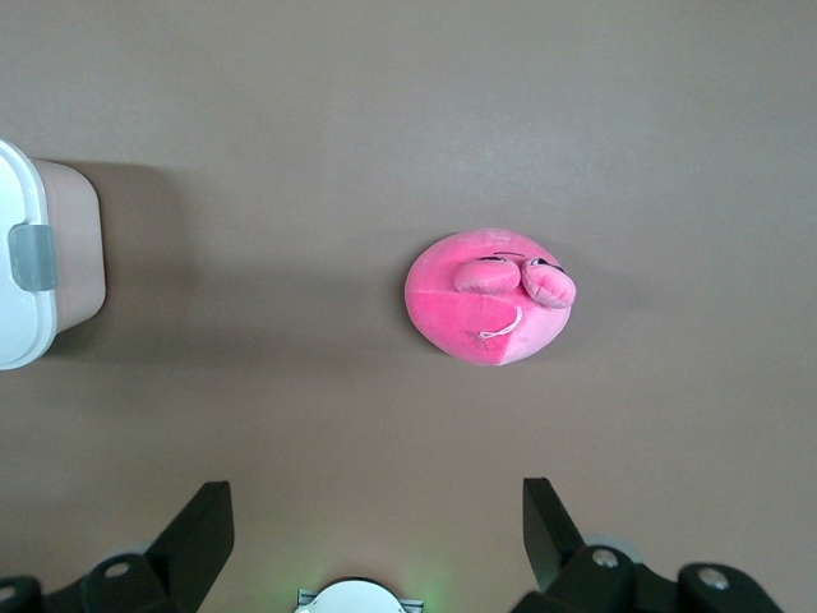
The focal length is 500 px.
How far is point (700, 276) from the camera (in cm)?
62.5
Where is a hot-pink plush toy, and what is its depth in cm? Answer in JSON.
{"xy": [489, 296], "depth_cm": 48.4}
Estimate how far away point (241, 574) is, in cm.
72.8
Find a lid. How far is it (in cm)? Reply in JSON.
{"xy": [27, 239], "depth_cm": 46.6}
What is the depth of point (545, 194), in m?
0.608
